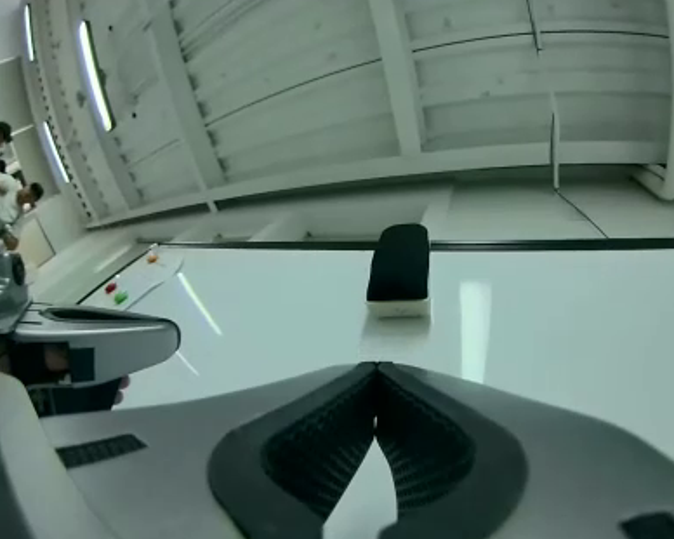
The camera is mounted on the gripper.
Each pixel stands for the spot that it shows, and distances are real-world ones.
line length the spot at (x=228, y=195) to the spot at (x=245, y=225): 36 cm
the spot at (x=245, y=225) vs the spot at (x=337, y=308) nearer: The spot at (x=337, y=308)
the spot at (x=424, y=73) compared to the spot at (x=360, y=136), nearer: The spot at (x=424, y=73)
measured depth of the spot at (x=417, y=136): 108 cm
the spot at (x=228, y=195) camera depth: 195 cm
